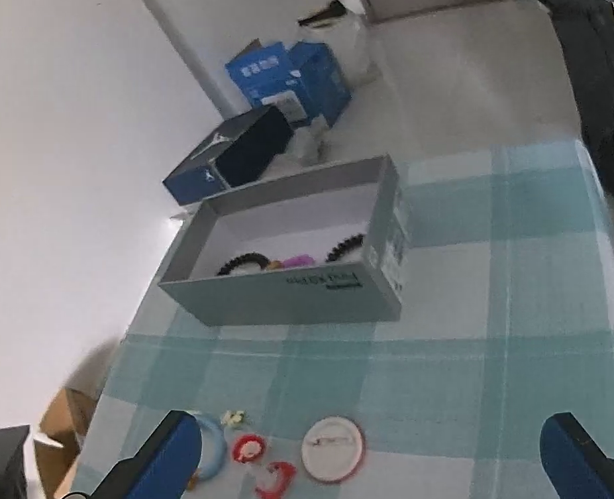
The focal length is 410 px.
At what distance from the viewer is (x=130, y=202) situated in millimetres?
1130

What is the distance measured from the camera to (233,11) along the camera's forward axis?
145.8 cm

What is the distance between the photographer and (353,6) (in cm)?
221.3

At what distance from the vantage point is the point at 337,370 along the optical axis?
257 mm

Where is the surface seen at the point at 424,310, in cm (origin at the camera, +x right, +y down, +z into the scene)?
(7.5, 3.9, 25.3)

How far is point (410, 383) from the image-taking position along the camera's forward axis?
8.87 inches

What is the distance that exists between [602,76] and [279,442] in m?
0.45

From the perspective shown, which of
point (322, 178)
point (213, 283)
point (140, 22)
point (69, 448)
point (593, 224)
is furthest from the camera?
point (140, 22)

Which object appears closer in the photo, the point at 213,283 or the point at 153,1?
the point at 213,283

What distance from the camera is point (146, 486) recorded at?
0.07m

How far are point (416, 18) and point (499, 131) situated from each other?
56.97 inches

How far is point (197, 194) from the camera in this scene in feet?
3.85

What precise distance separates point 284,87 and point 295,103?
7.4cm

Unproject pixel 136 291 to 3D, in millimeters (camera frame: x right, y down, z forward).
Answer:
(-511, 112, 1135)

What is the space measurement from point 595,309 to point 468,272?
0.291 feet

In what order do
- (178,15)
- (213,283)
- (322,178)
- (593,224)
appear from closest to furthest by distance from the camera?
(593,224)
(213,283)
(322,178)
(178,15)

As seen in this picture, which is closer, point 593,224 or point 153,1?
point 593,224

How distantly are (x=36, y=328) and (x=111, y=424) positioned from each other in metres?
0.75

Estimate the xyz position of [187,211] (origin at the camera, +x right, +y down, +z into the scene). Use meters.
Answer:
(-0.378, -0.123, 1.252)

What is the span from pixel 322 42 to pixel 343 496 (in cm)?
155.5

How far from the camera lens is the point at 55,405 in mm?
821

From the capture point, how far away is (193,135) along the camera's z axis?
131.4cm

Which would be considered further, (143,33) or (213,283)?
(143,33)
